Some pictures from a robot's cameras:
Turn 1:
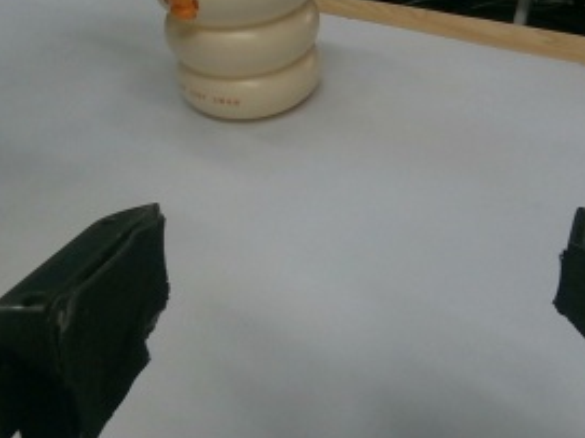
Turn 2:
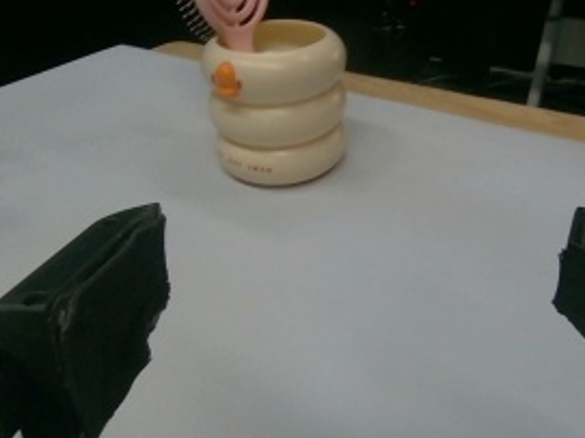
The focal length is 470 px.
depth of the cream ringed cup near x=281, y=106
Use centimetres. Its depth is about 30.7 cm.
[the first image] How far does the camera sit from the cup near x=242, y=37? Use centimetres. I'd say 27.2 cm.
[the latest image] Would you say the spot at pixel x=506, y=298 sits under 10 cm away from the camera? no
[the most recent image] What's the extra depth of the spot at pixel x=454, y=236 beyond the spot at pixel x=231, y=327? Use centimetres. By about 4.2 cm.
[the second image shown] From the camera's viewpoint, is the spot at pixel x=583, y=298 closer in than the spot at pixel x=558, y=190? yes
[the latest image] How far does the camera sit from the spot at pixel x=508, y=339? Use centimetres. Approximately 22.7 cm.
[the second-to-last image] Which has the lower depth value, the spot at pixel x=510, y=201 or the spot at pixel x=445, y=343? The closer one is the spot at pixel x=445, y=343.
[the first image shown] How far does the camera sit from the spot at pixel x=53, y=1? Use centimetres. It's roughly 50.9 cm from the lens.
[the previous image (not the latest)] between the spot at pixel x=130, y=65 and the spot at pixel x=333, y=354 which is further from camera The spot at pixel x=130, y=65 is further.
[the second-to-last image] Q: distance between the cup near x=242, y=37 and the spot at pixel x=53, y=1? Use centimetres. My estimate is 35.4 cm.
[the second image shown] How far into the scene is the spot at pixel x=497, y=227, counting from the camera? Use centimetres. Close to 29.4 cm.
